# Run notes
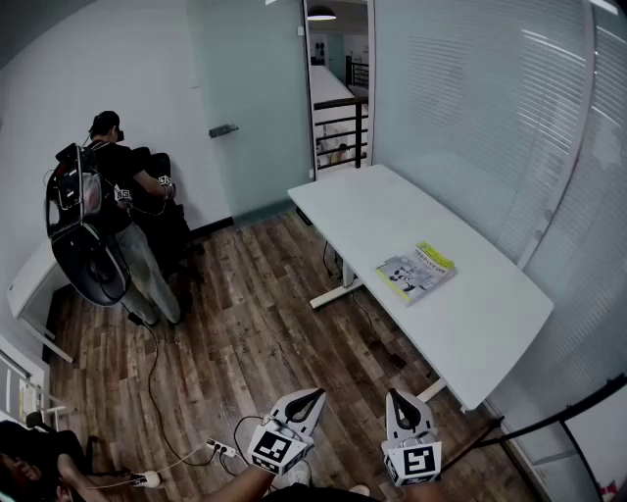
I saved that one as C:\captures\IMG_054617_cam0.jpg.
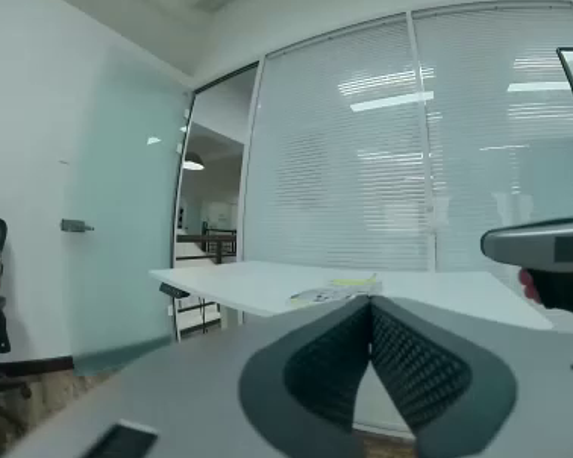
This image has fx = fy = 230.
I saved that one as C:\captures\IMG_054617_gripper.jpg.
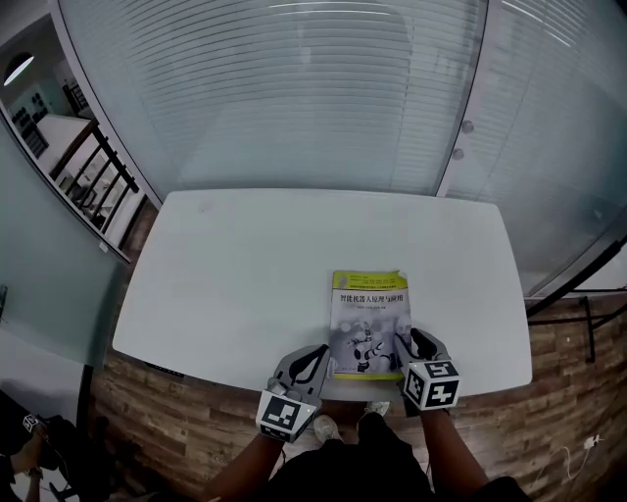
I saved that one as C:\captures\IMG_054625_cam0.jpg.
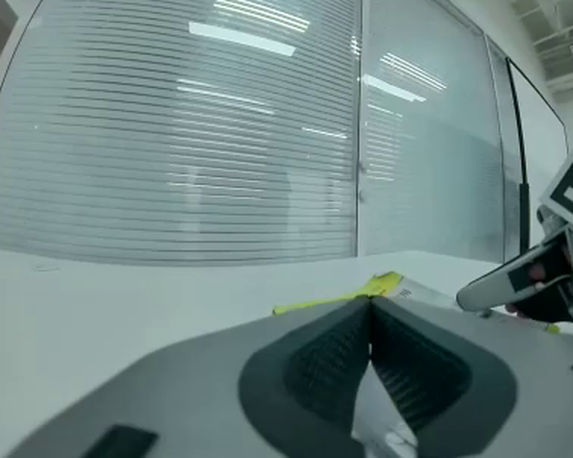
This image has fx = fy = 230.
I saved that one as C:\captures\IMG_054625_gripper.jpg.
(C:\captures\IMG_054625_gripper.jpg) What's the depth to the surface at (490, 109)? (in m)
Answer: 0.873
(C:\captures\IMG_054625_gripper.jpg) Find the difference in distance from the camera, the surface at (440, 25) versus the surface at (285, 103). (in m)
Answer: 0.134
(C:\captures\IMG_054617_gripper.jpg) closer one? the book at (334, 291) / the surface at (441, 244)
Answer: book at (334, 291)
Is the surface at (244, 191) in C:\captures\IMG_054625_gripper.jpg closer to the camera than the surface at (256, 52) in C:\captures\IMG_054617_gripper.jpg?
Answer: yep
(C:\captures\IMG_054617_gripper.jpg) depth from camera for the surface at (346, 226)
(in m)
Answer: 1.075
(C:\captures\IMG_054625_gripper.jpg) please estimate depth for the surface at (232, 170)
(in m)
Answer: 0.584
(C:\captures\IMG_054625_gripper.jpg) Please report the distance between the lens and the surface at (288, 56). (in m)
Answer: 0.589
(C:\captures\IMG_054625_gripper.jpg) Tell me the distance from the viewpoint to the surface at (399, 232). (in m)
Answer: 0.729
